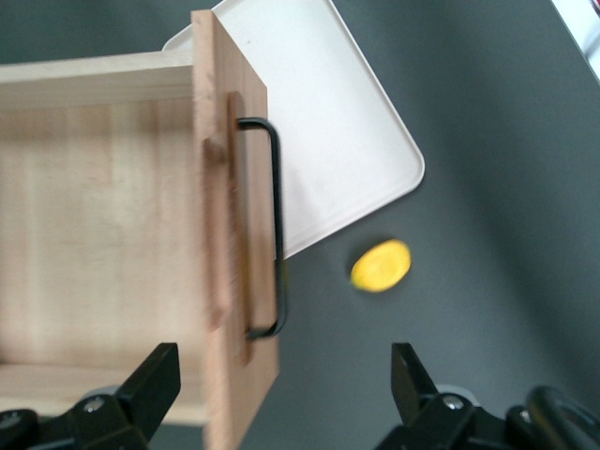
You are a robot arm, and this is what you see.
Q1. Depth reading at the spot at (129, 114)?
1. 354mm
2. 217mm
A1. 1

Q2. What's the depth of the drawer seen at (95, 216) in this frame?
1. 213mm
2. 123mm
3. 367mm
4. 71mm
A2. 3

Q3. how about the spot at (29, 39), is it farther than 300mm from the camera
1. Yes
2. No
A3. 1

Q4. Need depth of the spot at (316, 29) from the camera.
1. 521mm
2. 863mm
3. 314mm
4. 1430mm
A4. 1

